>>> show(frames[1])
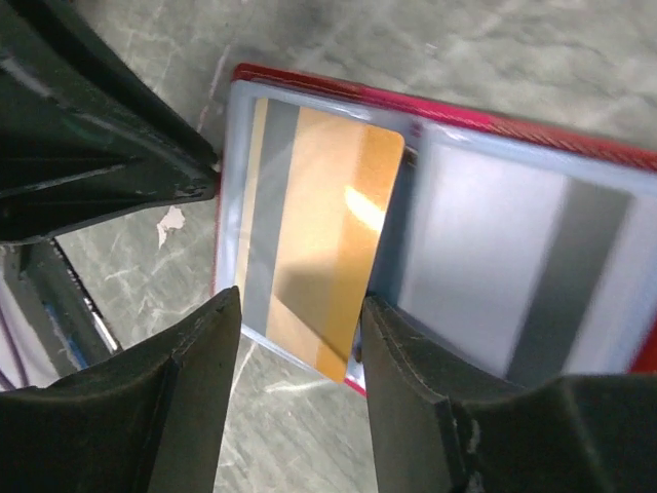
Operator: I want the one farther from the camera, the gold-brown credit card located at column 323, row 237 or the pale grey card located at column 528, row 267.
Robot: the gold-brown credit card
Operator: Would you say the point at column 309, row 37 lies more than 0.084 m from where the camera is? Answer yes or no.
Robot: yes
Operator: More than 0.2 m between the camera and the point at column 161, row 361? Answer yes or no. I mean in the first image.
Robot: no
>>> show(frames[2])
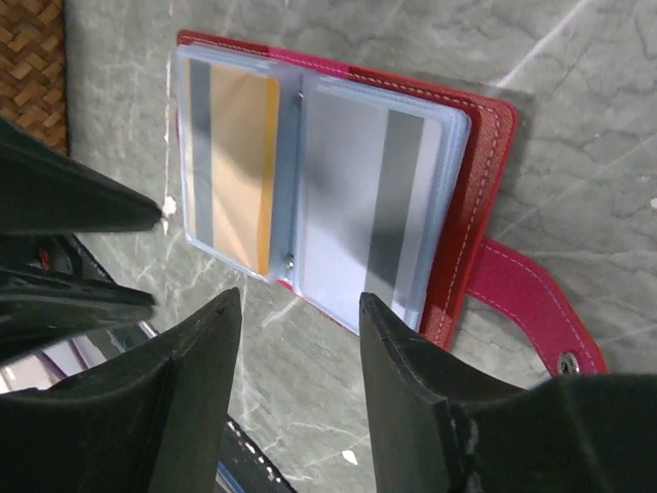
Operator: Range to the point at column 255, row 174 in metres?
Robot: about 0.183 m
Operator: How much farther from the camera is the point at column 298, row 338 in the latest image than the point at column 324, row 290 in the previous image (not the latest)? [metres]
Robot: 0.077 m
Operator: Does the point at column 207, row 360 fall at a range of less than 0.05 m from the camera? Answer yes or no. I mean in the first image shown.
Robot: no
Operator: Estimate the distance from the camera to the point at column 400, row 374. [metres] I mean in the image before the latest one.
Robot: about 0.079 m
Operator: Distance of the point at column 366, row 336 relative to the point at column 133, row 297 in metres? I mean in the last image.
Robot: about 0.076 m
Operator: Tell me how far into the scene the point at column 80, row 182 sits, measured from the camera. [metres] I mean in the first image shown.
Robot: about 0.155 m
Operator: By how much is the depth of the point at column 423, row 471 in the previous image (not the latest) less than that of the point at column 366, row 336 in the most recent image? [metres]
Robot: 0.064 m
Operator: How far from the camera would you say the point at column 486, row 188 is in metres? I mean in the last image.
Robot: about 0.131 m
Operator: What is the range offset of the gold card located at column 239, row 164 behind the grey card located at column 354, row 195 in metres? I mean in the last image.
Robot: about 0.031 m
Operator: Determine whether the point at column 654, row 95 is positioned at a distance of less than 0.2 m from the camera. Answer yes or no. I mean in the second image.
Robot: yes
